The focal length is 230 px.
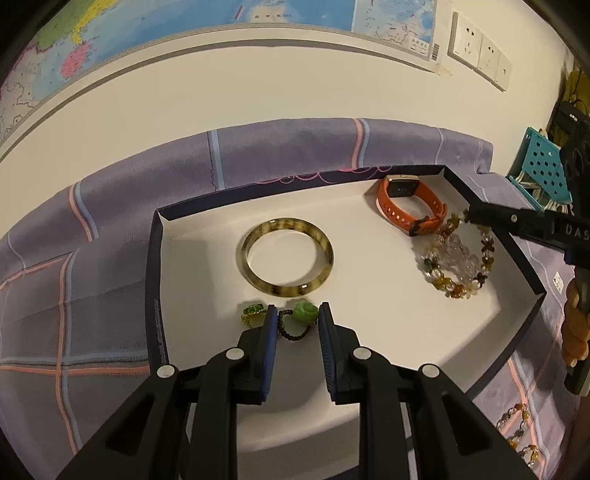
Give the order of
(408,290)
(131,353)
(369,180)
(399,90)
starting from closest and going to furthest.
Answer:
(131,353), (408,290), (369,180), (399,90)

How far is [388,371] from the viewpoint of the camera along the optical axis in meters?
0.06

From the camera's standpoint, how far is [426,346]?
0.12 metres

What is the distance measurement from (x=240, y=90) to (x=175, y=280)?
18.5 cm

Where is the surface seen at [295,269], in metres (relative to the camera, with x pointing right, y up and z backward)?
(0.000, -0.020, -0.150)

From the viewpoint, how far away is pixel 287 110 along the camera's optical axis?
0.22 metres

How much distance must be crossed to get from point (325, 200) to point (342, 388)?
6.04 inches

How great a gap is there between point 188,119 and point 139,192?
8.9 cm

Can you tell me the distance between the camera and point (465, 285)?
0.14 meters

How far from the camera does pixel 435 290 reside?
14.5 cm

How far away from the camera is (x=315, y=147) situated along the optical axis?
0.24 m

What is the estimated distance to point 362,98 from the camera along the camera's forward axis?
9.21 inches

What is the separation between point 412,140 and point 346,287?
0.841 ft

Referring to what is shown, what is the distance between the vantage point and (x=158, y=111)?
167 millimetres

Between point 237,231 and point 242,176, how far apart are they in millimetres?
86

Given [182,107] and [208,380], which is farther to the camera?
[182,107]

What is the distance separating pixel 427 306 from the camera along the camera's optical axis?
13.7 cm

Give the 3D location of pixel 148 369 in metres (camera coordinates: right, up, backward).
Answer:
(-0.090, -0.077, -0.100)

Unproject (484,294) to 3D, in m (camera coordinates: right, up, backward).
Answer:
(0.166, -0.044, -0.143)

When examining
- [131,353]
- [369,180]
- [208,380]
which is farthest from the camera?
[369,180]

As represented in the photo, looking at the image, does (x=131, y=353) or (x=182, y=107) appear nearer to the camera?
(x=131, y=353)

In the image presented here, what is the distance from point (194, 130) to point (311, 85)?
132 millimetres

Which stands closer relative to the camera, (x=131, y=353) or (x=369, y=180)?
(x=131, y=353)
